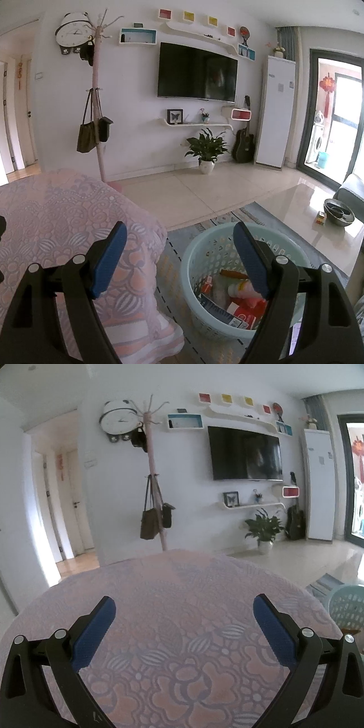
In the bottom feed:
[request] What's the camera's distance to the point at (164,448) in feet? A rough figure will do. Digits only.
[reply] 5
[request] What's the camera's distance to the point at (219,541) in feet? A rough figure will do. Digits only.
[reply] 6
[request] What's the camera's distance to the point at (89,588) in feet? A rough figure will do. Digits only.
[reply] 1
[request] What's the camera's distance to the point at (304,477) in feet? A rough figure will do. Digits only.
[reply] 7
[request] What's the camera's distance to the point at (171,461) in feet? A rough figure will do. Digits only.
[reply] 5
